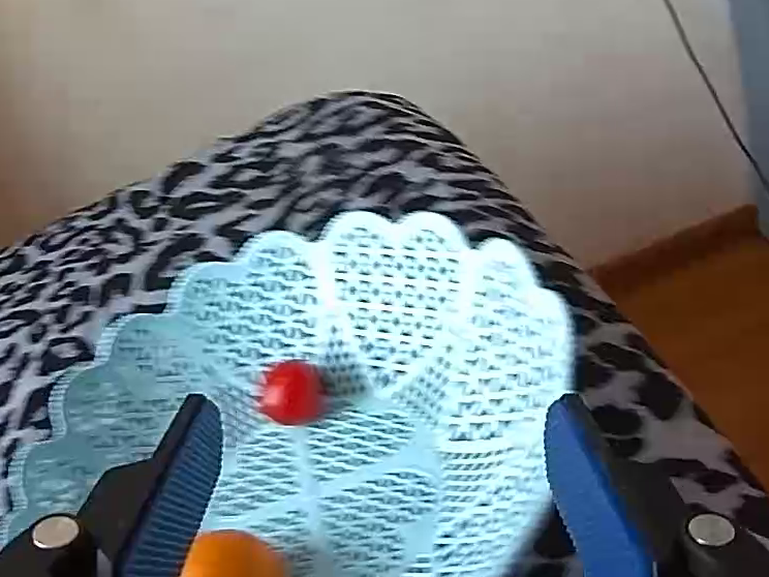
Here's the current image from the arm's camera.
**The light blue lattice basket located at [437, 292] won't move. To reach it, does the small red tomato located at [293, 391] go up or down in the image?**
Up

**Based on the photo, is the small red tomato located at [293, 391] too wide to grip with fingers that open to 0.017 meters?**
Yes

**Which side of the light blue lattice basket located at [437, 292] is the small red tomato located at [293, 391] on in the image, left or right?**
Left

